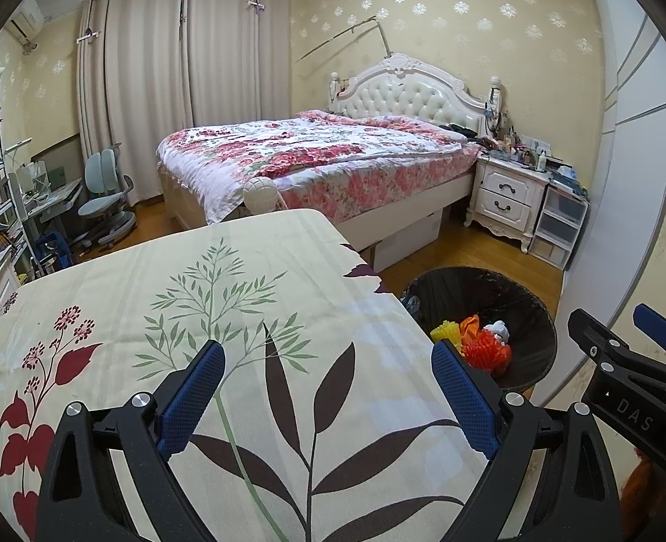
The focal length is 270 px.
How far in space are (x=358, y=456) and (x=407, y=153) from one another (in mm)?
1195

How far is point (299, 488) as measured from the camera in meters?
0.138

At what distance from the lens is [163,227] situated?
6.348 feet

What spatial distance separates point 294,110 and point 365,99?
1.105m

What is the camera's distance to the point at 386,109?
7.414ft

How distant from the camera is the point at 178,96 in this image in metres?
2.010

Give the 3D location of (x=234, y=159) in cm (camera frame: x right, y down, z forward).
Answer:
(-33.5, -37.8, 82.9)

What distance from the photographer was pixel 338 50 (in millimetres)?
2370

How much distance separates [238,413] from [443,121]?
243.2cm

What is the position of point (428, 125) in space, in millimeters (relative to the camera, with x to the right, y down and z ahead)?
(681, -1028, 1655)

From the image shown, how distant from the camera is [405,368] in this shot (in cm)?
22.7

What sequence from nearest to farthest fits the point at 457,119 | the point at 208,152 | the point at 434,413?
the point at 434,413
the point at 208,152
the point at 457,119

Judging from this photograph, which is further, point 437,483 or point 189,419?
point 437,483

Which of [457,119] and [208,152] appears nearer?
[208,152]

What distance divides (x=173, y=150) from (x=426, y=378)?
178.3cm

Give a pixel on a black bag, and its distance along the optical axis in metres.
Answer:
[527, 302], 0.393 metres

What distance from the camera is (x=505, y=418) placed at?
0.205 feet

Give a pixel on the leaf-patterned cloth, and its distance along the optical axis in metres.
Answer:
(196,302), 0.285 metres

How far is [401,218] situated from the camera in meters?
1.235

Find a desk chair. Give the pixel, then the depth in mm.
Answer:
(104, 196), 1739 mm
